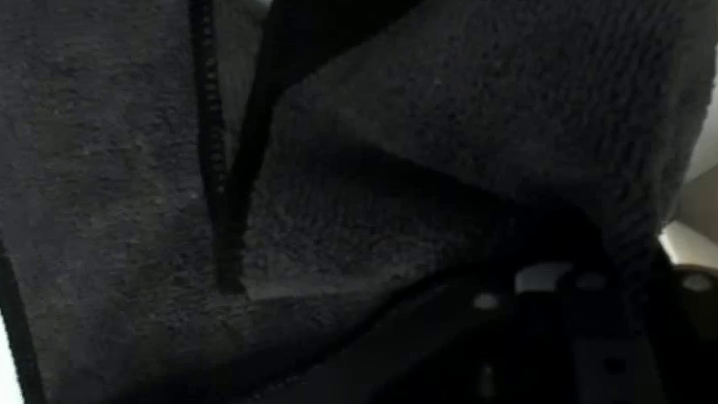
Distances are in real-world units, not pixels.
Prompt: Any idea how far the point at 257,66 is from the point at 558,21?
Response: 9.4 cm or so.

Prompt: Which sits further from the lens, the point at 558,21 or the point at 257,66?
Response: Probably the point at 257,66.

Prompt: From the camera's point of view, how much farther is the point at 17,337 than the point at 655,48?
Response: Close to 9.5 cm.

